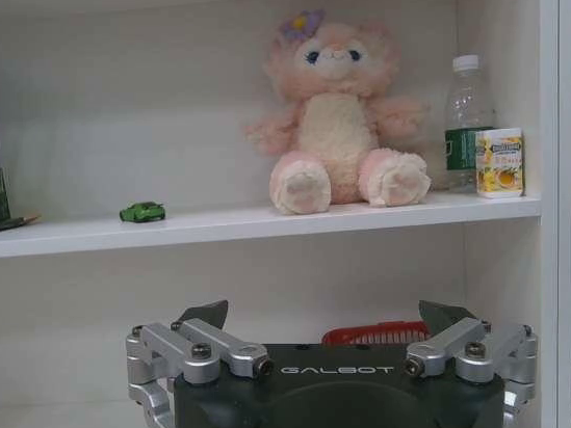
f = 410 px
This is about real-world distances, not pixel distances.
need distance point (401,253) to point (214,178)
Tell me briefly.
I get 0.343 metres.
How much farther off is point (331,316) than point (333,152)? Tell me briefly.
Point (331,316) is 0.185 metres farther back.
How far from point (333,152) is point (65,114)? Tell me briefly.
Just about 0.472 metres.
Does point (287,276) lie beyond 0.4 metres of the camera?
Yep.
